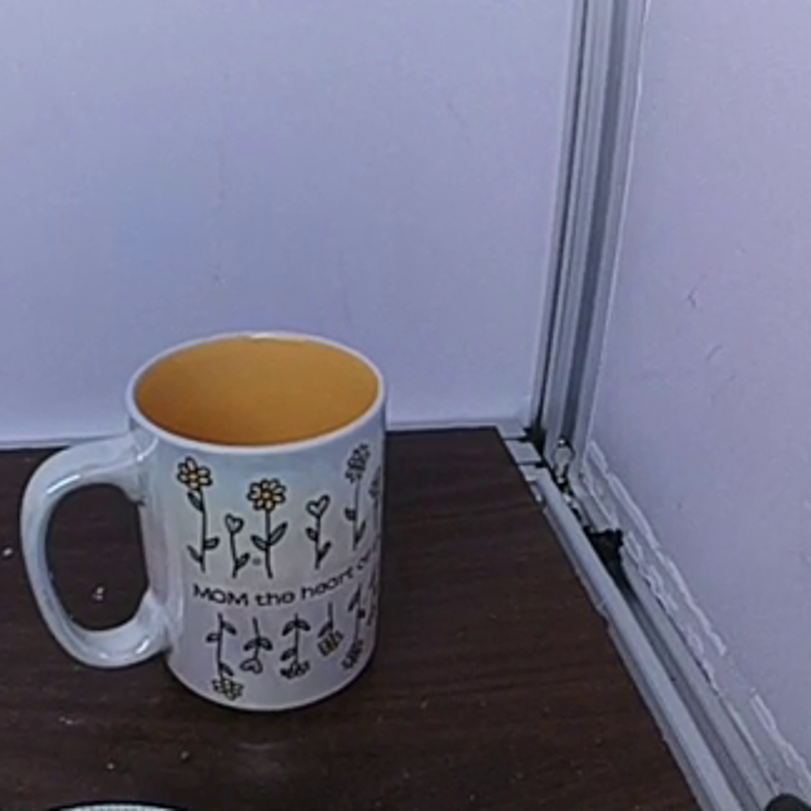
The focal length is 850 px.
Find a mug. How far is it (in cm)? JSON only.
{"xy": [246, 459], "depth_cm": 24.6}
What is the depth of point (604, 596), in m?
0.390
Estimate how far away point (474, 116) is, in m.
0.458
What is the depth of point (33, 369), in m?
0.482
